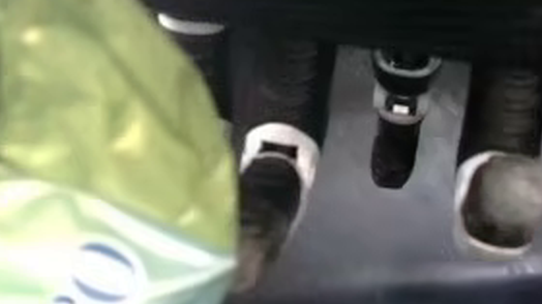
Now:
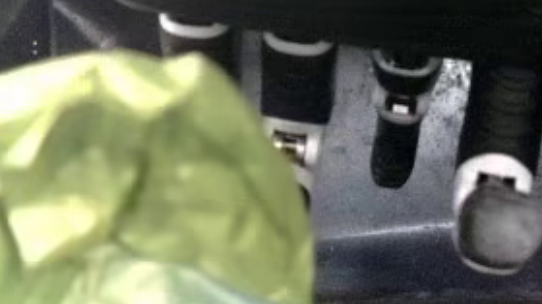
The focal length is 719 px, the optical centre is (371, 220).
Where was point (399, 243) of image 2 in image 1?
[484, 286]
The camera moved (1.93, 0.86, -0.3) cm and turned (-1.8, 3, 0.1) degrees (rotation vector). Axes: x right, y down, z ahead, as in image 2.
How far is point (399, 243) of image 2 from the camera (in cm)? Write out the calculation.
In image 1: (484, 286)
Lens distortion: small
Corrected for the turn = (484, 286) rotated by (1.8, -3, -0.1) degrees = (446, 263)
Parallax in x = 446 - 399 = 47 px
Pixels from centre = 446 - 371 = 75 px
Depth = (focal length * move right - pixels from centre * move ahead) / parallax = (719 * 1.93 - 75 * (-0.3)) / 47 = (1387.67 - (-22.5)) / 47 = 1410.17 / 47 = 30.0 cm
